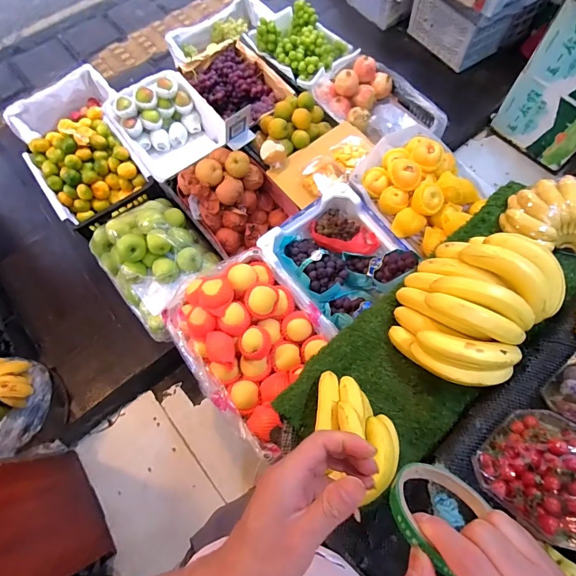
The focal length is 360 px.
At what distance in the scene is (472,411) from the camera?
54.9 centimetres

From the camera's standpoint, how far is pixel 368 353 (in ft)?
2.053

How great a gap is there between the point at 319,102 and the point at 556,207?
45.53 inches

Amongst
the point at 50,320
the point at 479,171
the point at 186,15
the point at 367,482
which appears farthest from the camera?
the point at 186,15

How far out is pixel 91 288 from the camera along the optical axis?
1605mm

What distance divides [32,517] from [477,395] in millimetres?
1206

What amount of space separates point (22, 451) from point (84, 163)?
1093 mm

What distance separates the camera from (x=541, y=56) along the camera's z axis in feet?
5.063

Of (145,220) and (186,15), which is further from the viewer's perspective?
(186,15)

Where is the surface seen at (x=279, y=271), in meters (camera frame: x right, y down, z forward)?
(-0.021, -0.044, 1.070)

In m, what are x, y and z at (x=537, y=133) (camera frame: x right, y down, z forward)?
(1.190, -0.729, 1.713)

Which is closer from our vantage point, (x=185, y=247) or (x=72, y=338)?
(x=185, y=247)

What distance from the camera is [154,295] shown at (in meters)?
1.313

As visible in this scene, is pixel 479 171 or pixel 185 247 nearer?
pixel 185 247

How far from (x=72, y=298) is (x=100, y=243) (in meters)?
0.432

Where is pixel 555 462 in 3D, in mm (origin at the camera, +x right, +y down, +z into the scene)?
(336, 219, 433)

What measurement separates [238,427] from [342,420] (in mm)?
531

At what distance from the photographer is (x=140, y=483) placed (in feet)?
4.541

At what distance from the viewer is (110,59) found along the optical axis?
2105mm

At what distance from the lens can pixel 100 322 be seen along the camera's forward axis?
153.7cm

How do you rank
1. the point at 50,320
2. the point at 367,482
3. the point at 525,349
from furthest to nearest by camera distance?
1. the point at 50,320
2. the point at 525,349
3. the point at 367,482

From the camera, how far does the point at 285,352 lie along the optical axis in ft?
3.309

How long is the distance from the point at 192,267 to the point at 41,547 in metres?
0.911
